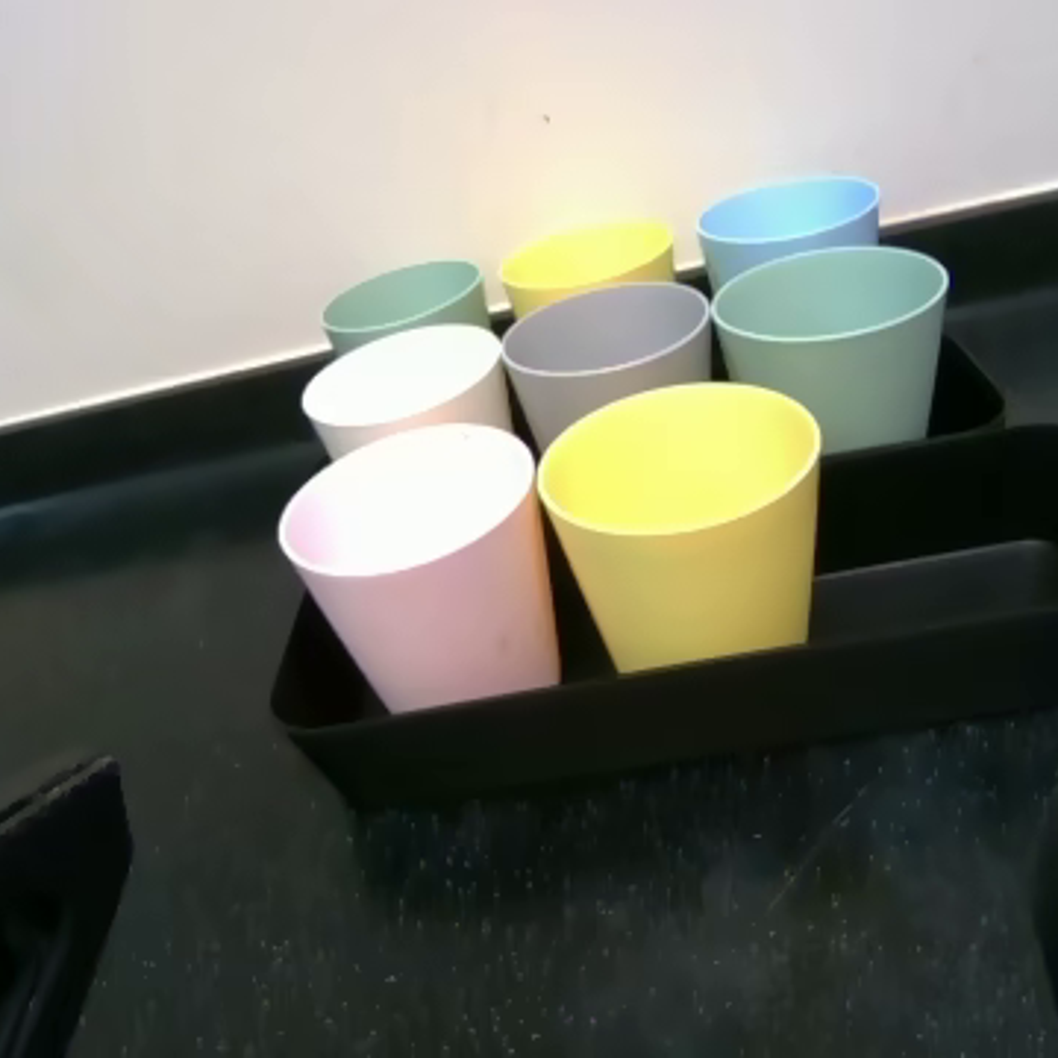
Suppose a robot must pull the green cup at 874,298, not push it, so it ends up further off-centre in the image. Which side of the green cup at 874,298 should the gripper hold, left or right?
right
From this camera angle, which side of the yellow cup at 677,474 should you avoid searching to find the green cup at 874,298: right or left?
left
